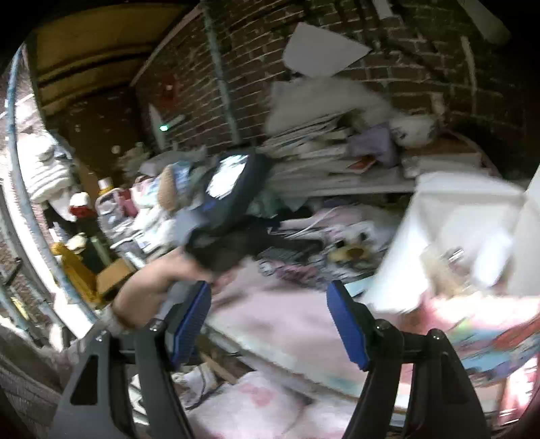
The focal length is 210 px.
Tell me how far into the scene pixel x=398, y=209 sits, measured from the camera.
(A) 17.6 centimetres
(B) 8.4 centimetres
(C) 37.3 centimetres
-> (C) 37.3 centimetres
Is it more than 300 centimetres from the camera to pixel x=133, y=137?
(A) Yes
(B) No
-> (B) No
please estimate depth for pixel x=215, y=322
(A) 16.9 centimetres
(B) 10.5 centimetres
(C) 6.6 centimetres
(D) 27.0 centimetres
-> (D) 27.0 centimetres
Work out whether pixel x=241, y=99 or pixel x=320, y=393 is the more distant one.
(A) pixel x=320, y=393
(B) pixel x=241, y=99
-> (B) pixel x=241, y=99
